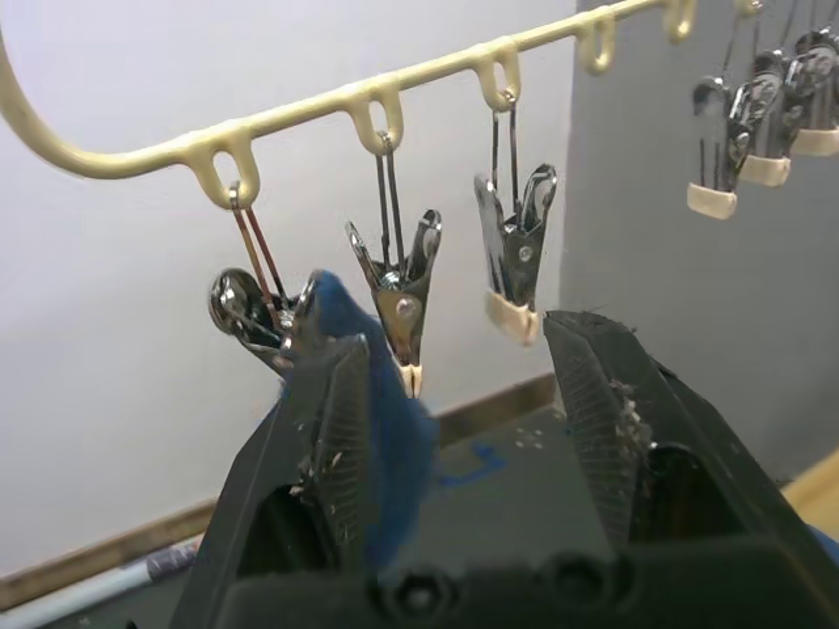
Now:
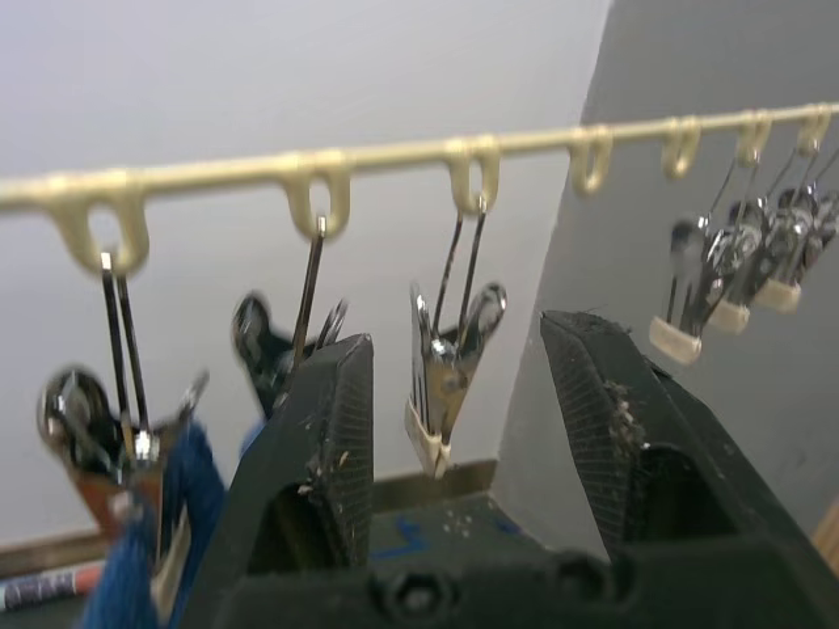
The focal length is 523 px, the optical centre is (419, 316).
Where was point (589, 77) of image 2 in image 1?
out of view
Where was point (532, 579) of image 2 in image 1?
on the gripper
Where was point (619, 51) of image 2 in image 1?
out of view
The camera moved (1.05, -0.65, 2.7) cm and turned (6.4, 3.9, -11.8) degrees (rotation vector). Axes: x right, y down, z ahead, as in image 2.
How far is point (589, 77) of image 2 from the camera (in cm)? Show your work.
In image 1: out of view, so can't triangulate
Depth by eye ≈ 82.9 cm
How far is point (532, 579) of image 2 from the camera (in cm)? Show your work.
In image 1: it moves with the camera, so can't triangulate
Depth by eye ≈ 5.4 cm
